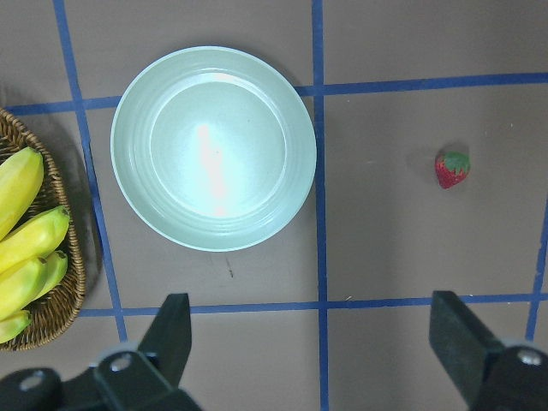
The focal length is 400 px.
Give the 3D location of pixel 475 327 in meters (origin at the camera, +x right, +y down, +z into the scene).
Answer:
(0.056, 0.036, 0.115)

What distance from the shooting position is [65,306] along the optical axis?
1.413 feet

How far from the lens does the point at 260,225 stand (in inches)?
16.08

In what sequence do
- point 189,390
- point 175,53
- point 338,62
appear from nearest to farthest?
point 175,53
point 338,62
point 189,390

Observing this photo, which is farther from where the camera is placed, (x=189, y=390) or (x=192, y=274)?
(x=189, y=390)

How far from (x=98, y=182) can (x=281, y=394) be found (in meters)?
0.33

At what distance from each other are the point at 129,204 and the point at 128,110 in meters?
0.09

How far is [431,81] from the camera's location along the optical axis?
0.38 metres

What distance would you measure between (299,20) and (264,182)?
15.6cm

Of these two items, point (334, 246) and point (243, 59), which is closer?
point (243, 59)

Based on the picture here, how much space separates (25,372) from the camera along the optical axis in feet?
0.31

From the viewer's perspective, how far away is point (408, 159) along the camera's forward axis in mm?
403

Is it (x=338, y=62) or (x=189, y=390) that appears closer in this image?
(x=338, y=62)

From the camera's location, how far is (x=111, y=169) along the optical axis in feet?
1.35

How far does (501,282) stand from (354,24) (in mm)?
317

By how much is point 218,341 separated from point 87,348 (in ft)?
0.52

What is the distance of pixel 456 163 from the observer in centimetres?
37.9

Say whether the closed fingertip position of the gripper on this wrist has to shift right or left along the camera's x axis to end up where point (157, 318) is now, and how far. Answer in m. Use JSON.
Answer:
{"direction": "left", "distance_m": 0.050}

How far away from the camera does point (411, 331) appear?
463mm

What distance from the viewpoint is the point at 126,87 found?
1.275 ft

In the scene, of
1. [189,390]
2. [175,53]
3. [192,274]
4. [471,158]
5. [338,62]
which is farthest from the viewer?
[189,390]

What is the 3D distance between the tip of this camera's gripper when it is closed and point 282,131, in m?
0.25

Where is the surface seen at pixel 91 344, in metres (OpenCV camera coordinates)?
(-0.227, 0.168, 0.478)

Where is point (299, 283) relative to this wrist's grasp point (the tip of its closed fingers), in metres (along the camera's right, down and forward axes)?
(0.009, 0.050, 0.288)

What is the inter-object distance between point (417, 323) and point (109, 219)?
0.36 meters

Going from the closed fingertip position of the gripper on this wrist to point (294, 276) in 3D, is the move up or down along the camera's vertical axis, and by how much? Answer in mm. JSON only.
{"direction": "down", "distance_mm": 41}

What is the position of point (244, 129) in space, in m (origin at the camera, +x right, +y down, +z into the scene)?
(-0.036, -0.073, 0.390)
